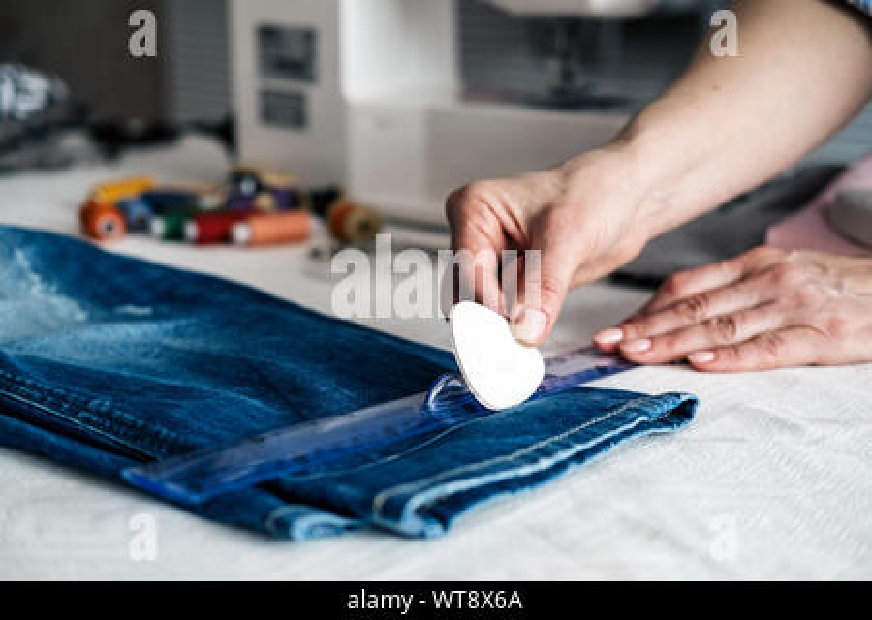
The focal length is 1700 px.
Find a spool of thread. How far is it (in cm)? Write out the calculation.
Location: (272, 229)
Opposite edges: (231, 233), (311, 223)
Size in pixels = √((311 - 231)² + (233 - 223)²) = 81 px
True size ≈ 5.7 cm
Depth = focal length × true size / size in pixels = 1700 × 5.7 / 81 = 119.6 cm
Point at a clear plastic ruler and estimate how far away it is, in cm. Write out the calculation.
Location: (347, 433)
Opposite edges: (126, 479), (630, 363)
Size in pixels = √((630 - 126)² + (479 - 363)²) = 517 px
True size ≈ 23.1 cm
Depth = focal length × true size / size in pixels = 1700 × 23.1 / 517 = 76.0 cm
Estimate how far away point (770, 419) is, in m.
0.83
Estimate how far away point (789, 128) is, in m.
1.00
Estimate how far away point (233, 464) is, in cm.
73.1
